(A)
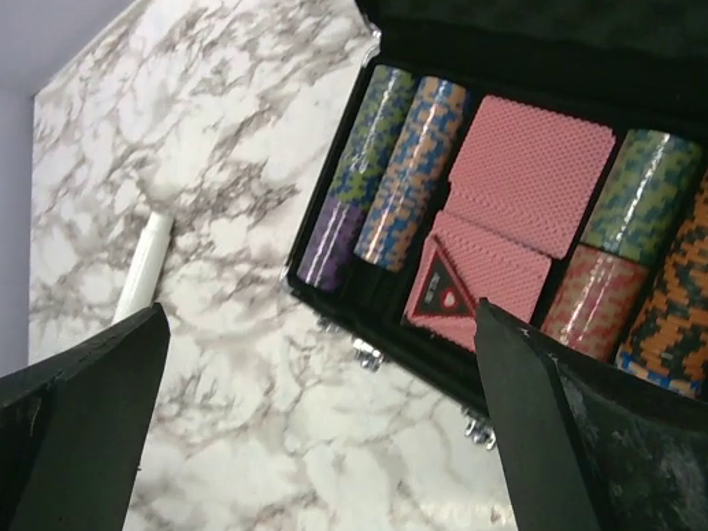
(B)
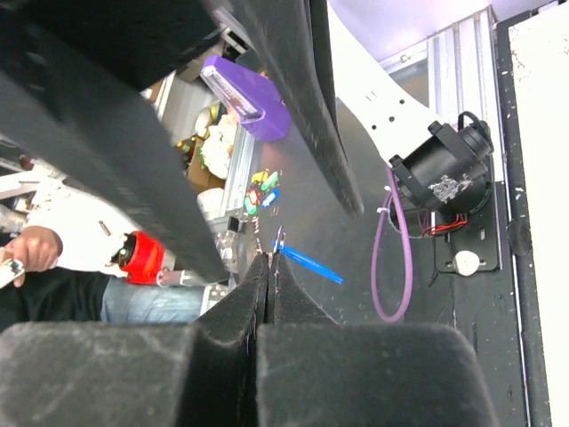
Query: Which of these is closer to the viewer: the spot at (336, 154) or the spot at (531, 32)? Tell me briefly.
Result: Pretty sure it's the spot at (336, 154).
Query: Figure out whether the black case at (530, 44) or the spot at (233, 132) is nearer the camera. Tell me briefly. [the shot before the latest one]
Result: That's the black case at (530, 44).
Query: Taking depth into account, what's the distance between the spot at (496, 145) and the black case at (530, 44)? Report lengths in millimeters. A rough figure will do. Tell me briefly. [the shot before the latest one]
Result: 65 mm or so.
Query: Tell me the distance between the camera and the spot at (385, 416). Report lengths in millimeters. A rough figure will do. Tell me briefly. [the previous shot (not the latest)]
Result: 418 mm from the camera.
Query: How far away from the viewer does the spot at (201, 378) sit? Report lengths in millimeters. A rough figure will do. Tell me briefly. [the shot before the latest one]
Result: The camera is 547 mm from the spot at (201, 378).
